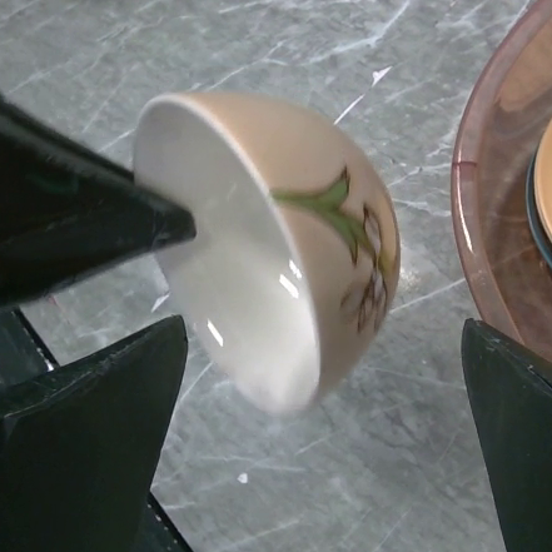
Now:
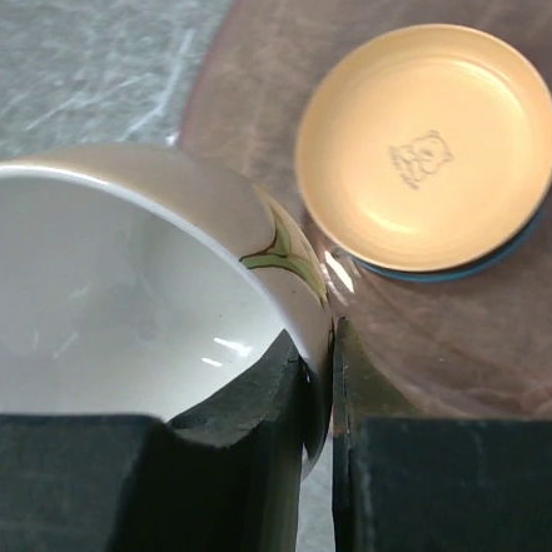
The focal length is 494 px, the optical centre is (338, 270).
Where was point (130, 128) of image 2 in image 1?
[335, 49]
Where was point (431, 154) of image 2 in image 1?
out of view
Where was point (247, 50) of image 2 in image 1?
[490, 12]
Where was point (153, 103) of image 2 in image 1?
[368, 31]
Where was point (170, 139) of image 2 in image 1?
[377, 75]
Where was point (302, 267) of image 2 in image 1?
moved
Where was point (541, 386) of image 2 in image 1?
out of view
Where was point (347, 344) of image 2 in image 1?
on the gripper
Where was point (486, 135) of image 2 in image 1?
out of view
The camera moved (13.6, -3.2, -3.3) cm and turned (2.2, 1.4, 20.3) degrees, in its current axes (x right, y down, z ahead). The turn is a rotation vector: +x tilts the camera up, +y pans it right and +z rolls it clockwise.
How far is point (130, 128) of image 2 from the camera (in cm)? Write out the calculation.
In image 1: (335, 49)
Lens distortion: small
Without the rotation = (335, 49) rotated by (-2.2, -1.4, -20.3) degrees = (251, 87)
Shift in x = 251 - 130 = 121 px
Pixels from centre = 251 - 338 = -87 px
Depth = (focal length × move right - pixels from centre × move ahead) / shift = (494 × 13.6 - (-87) × (-3.3)) / 121 = (6718.4 - 287.1) / 121 = 6431.3 / 121 = 53.2 cm
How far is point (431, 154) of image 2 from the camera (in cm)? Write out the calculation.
In image 1: out of view, so can't triangulate
Depth ≈ 39.5 cm
